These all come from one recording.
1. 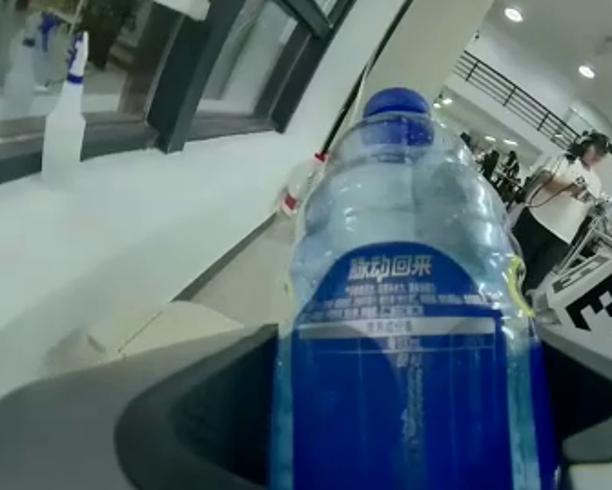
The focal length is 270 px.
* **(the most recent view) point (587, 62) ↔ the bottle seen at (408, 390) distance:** 4.1 m.
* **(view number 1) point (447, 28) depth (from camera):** 1.1 m.
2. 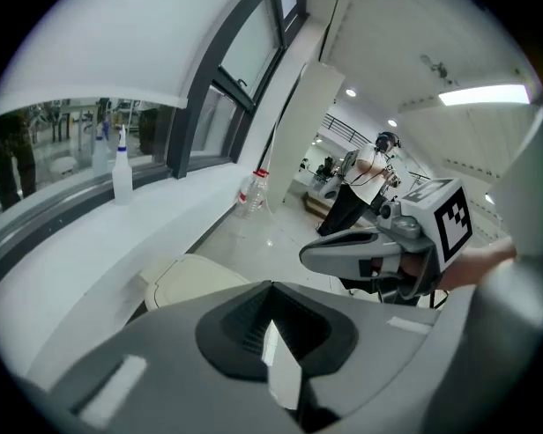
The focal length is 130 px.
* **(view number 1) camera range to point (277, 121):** 1.6 m.
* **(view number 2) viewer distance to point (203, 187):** 0.8 m.
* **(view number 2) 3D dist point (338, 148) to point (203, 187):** 7.1 m.
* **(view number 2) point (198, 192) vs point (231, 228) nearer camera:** Point (198, 192).
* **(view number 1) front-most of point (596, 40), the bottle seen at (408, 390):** The bottle seen at (408, 390).
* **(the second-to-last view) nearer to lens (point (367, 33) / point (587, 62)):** Point (367, 33).
